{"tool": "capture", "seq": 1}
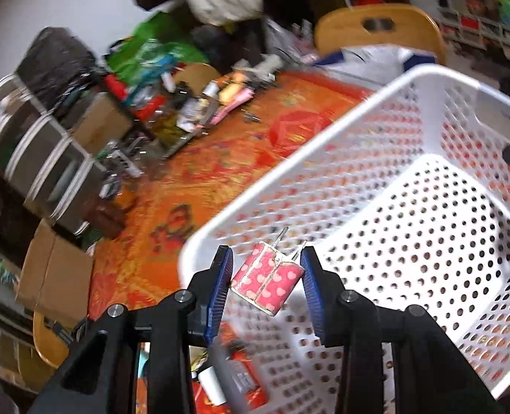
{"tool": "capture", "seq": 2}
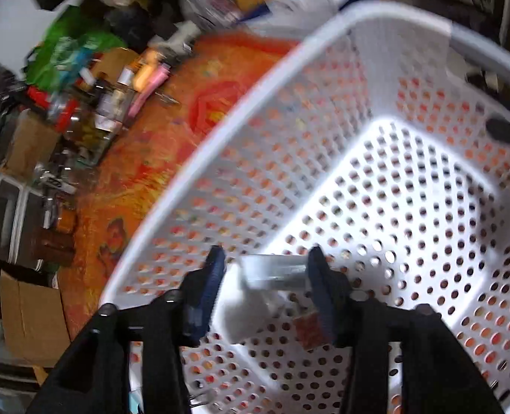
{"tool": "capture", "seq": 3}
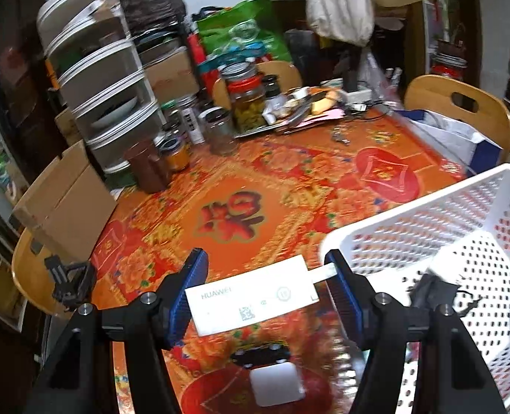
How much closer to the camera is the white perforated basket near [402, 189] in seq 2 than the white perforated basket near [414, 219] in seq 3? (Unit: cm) 3.9 cm
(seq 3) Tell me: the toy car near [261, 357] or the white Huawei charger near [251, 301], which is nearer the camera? The white Huawei charger
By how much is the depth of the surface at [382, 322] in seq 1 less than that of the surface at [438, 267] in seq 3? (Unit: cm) 17.7 cm
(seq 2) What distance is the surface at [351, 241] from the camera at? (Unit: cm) 20.2 cm
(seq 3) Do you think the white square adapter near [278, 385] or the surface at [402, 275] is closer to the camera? The white square adapter near [278, 385]
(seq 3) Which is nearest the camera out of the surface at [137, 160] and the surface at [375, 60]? The surface at [137, 160]
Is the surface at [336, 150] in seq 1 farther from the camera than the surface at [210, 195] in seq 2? Yep
